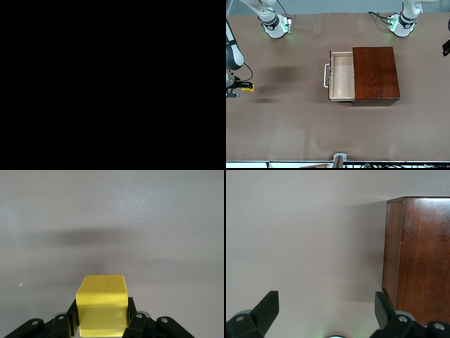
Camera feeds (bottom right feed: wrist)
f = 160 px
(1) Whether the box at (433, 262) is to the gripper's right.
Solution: Yes
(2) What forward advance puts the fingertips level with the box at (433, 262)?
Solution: Roughly 9.6 inches
